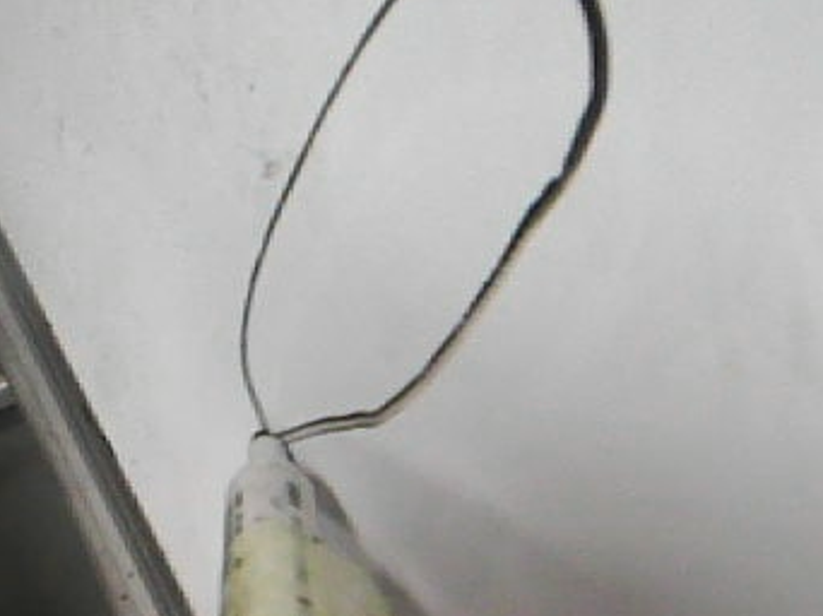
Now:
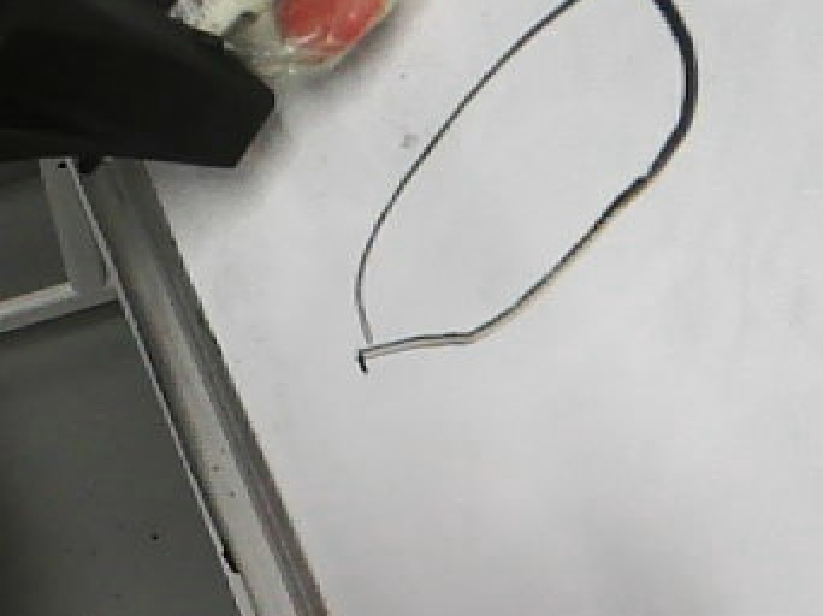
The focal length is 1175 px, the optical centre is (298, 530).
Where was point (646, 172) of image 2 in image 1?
[558, 171]
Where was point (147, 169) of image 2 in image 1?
[9, 241]
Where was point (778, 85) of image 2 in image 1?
[720, 19]
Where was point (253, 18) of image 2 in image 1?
moved
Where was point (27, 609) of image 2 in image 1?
out of view
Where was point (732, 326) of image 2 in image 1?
[707, 373]
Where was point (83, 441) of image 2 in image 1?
hidden
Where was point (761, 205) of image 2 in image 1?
[722, 197]
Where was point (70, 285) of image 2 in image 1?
hidden
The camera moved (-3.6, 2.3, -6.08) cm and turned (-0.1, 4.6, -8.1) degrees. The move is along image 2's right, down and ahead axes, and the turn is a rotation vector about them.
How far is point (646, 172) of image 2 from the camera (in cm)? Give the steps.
Same point in image 1: (558, 171)
Lens distortion: small
With the camera's turn undone = (558, 171) rotated by (0.1, -4.6, 8.1) degrees = (508, 208)
Shift in x = 508 − 646 = -138 px
Pixels from centre = 508 − 298 = 210 px
Depth = (focal length × move right − pixels from centre × move ahead) / shift = (1175 × (-3.6) − 210 × (-6.08)) / (-138) = (-4230 − (-1276.8)) / (-138) = -2953.2 / (-138) = 21.4 cm
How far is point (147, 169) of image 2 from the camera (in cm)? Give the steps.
Same point in image 1: (9, 241)
Lens distortion: small
With the camera's turn undone = (9, 241) rotated by (0.1, -4.6, 8.1) degrees = (-48, 187)
Shift in x = -48 − 147 = -195 px
Pixels from centre = -48 − 298 = -346 px
Depth = (focal length × move right − pixels from centre × move ahead) / shift = (1175 × (-3.6) − (-346) × (-6.08)) / (-195) = (-4230 − 2103.68) / (-195) = -6333.68 / (-195) = 32.5 cm
